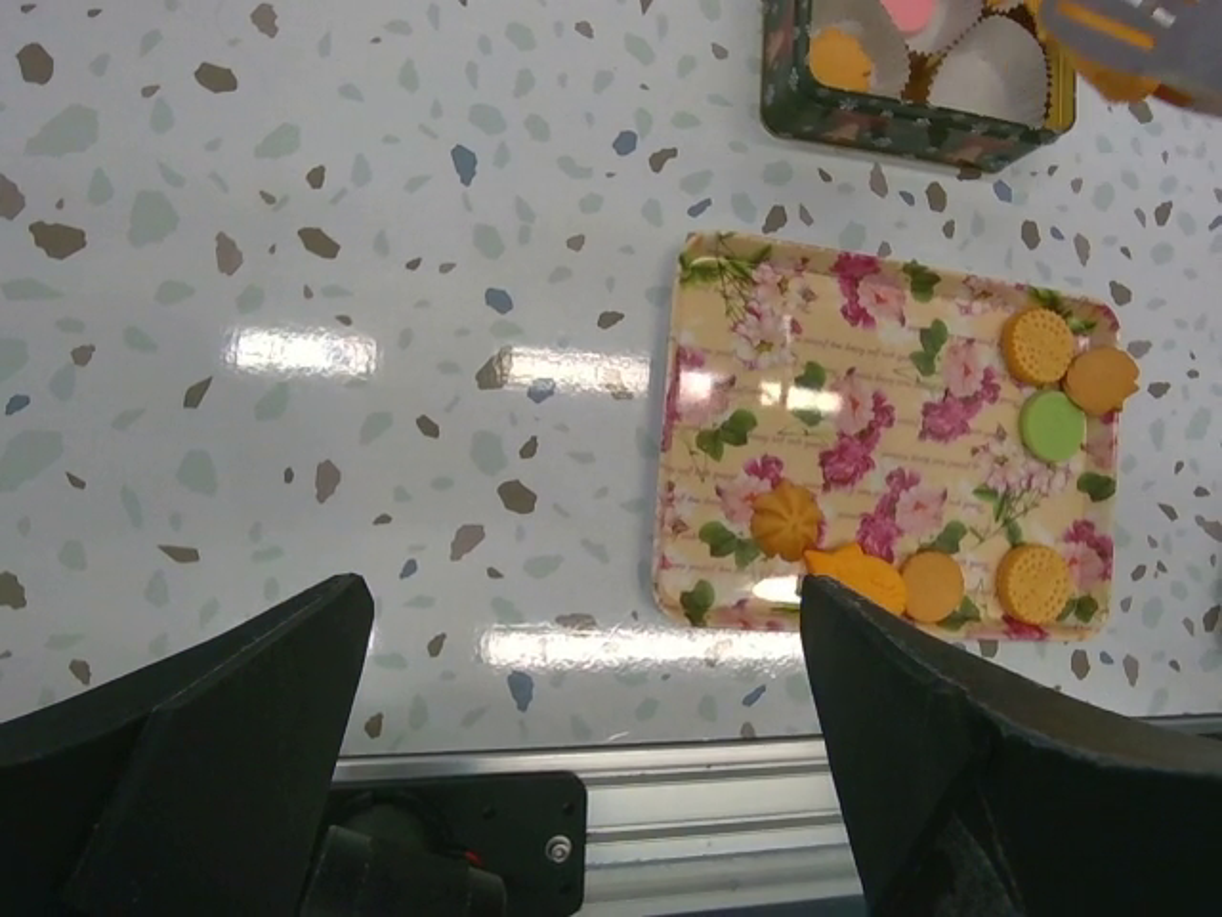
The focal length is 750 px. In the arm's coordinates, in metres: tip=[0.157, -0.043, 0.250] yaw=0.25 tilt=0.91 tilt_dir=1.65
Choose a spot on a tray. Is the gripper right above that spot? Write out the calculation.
Tray: pixel (764, 383)
Where the gripper would land: (499, 533)
Error right in the picture ≈ 0.145 m
Error up in the picture ≈ 0.084 m
Picture right, in the arm's axes = (cos(yaw), sin(yaw)) = (cos(0.25), sin(0.25)) = (0.969, 0.247)
Picture up, in the arm's axes = (-sin(yaw), cos(yaw)) = (-0.247, 0.969)
Move = error right * picture right + error up * picture up = 0.145 * (0.969, 0.247) + 0.084 * (-0.247, 0.969) = (0.120, 0.117) m
New position = tip + move = (0.157, -0.043) + (0.120, 0.117) = (0.277, 0.074) m
Length of the move = sqrt(0.120^2 + 0.117^2) = 0.168 m
Lined up (within 0.02 m)? 0.168 >= 0.02, so no
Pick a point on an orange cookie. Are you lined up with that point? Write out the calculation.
Orange cookie: pixel (841, 60)
Where the gripper would land: (499, 533)
Error right in the picture ≈ 0.185 m
Error up in the picture ≈ 0.267 m
Picture right, in the arm's axes = (cos(yaw), sin(yaw)) = (cos(0.25), sin(0.25)) = (0.969, 0.247)
Picture up, in the arm's axes = (-sin(yaw), cos(yaw)) = (-0.247, 0.969)
Move = error right * picture right + error up * picture up = 0.185 * (0.969, 0.247) + 0.267 * (-0.247, 0.969) = (0.113, 0.304) m
New position = tip + move = (0.157, -0.043) + (0.113, 0.304) = (0.270, 0.261) m
Length of the move = sqrt(0.113^2 + 0.304^2) = 0.324 m
Lined up (within 0.02 m)? 0.324 >= 0.02, so no
